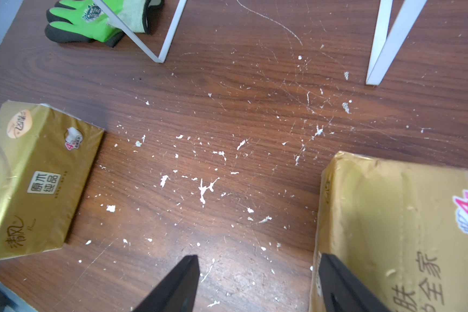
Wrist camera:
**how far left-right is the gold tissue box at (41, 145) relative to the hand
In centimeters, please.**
24.9 cm left

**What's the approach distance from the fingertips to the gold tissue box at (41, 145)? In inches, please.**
Approximately 5.1 in

